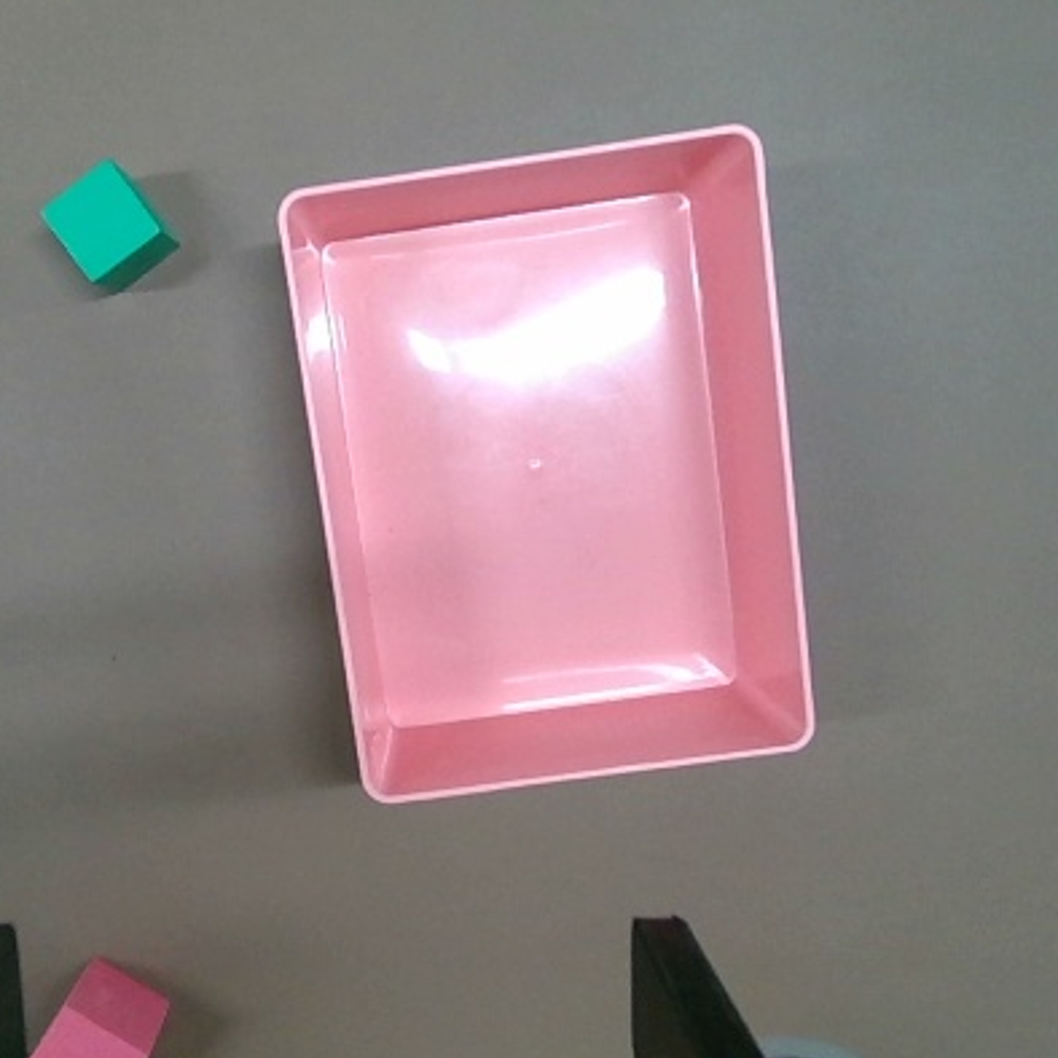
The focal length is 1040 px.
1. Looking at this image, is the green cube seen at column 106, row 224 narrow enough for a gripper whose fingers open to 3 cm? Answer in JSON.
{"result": false}
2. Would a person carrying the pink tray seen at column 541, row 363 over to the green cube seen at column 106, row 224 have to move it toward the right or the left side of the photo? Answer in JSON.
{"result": "left"}
